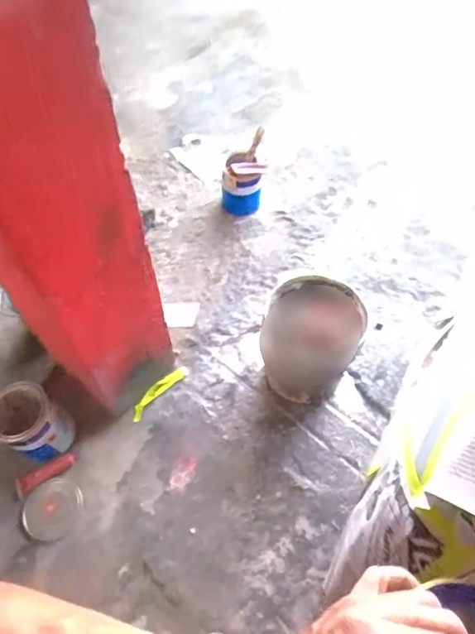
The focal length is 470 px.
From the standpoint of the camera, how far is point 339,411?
56.45 inches

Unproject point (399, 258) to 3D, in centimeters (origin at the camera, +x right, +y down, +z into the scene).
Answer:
(60.4, -21.8, 175.1)

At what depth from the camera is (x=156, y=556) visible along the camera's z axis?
3.948 feet

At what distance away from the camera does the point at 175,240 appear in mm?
1765

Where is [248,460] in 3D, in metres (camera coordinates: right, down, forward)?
(0.031, 0.405, 1.322)

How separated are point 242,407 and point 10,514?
0.718 metres

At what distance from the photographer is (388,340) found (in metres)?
1.564

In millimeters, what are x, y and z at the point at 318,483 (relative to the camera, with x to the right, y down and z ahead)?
(226, 467, 1313)

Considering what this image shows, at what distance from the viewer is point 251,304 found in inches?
63.07

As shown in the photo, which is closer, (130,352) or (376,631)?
(376,631)

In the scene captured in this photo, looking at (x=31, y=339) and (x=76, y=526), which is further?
(x=31, y=339)

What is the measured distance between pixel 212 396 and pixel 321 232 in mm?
780

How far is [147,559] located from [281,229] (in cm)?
120.4

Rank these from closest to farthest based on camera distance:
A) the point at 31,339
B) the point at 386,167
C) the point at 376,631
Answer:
the point at 376,631 < the point at 31,339 < the point at 386,167

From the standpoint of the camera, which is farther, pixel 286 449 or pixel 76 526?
pixel 286 449

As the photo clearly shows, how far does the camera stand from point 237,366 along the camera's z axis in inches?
60.07

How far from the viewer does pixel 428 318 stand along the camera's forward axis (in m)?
1.569

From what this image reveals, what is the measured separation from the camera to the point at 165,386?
1448 mm

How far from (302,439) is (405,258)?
79.1 centimetres

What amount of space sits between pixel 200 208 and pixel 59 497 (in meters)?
1.115

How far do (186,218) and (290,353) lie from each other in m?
0.707

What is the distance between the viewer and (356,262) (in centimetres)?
174.2

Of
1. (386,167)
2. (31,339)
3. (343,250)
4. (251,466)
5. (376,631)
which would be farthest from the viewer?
(386,167)
